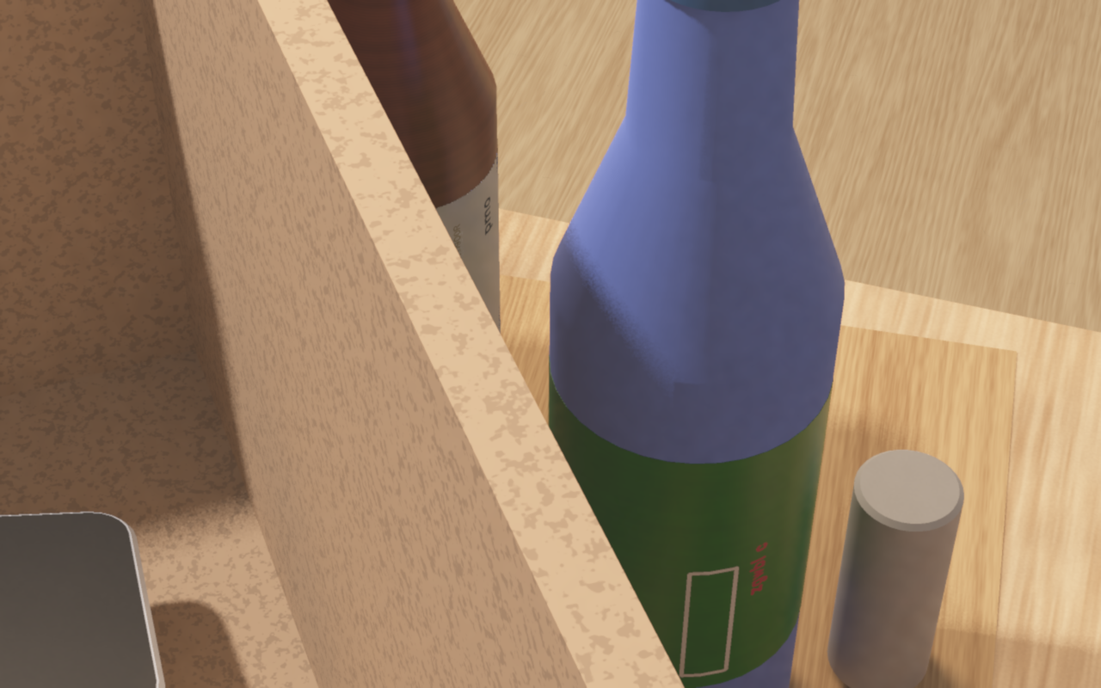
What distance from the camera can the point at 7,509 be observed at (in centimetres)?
55.5

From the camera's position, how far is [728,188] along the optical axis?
1.261 ft

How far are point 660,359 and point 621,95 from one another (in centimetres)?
141.8

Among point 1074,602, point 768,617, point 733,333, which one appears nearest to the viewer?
point 733,333

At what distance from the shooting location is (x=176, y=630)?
0.53m

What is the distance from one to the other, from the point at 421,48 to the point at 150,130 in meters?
0.10

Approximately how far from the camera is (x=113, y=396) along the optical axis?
1.921 feet

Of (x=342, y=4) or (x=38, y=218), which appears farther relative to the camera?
(x=38, y=218)

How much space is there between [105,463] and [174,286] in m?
0.05

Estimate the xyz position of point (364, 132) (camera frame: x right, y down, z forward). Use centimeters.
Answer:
(-2.9, -3.3, 32.4)

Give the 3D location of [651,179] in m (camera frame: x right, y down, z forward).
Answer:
(0.019, -0.031, 0.388)

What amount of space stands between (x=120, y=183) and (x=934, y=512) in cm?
23.1

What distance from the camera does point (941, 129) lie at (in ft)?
5.80

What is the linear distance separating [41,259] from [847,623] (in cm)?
23.4

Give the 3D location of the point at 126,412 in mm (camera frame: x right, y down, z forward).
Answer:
(-119, 19, 581)

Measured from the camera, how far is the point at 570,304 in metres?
0.41

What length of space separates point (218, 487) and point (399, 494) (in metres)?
0.23

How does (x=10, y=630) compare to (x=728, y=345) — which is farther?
(x=10, y=630)

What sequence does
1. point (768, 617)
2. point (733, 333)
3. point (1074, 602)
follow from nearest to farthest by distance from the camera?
point (733, 333) → point (768, 617) → point (1074, 602)

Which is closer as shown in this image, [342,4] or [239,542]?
[342,4]

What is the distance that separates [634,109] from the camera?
1.264 feet

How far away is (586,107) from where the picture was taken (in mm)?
1789

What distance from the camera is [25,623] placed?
0.47 meters
